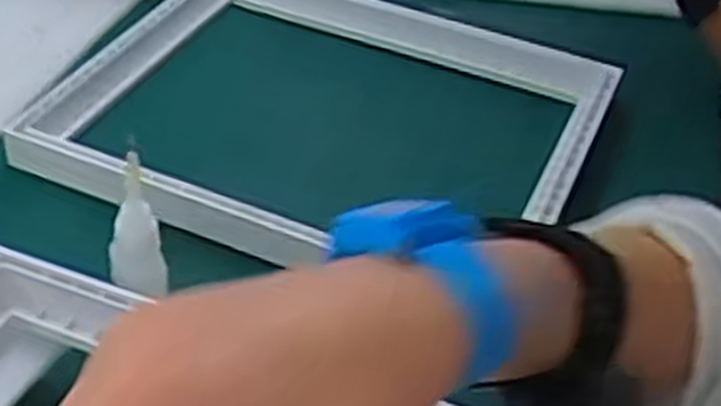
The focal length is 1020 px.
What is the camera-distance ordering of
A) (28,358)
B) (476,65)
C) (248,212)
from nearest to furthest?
(28,358) → (248,212) → (476,65)

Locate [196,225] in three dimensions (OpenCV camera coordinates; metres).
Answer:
(-0.095, 0.013, 0.584)

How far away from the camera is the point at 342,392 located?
0.873 ft

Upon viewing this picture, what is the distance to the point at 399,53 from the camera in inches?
29.21

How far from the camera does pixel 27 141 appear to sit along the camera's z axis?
0.599 metres

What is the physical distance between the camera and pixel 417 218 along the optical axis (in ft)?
1.009

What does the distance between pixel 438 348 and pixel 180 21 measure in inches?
20.61

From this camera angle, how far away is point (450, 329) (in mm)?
289

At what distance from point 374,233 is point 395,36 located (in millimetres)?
448

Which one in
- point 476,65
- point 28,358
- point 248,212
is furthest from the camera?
point 476,65

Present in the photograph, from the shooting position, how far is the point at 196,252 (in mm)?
596

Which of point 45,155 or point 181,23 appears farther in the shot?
point 181,23

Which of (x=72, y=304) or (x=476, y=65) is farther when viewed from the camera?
(x=476, y=65)

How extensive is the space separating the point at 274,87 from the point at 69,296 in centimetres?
28.7

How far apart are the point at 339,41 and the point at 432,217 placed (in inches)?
18.30

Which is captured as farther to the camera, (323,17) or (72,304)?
(323,17)

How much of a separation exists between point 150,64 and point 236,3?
3.88 inches

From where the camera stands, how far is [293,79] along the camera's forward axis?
721 mm

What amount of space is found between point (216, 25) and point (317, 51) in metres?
0.083

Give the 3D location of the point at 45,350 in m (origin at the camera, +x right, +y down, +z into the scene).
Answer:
(-0.145, 0.068, 0.465)

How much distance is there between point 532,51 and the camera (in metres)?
0.713

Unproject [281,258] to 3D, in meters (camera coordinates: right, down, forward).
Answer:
(-0.044, 0.031, 0.568)

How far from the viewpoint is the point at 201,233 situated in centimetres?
58.6
